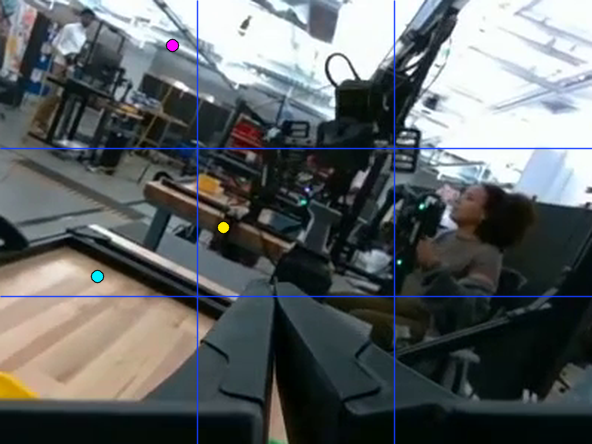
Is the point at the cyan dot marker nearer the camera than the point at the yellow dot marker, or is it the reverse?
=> The point at the cyan dot marker
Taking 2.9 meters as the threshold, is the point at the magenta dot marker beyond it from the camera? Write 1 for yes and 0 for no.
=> 1
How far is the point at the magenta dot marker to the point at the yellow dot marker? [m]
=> 4.14 meters
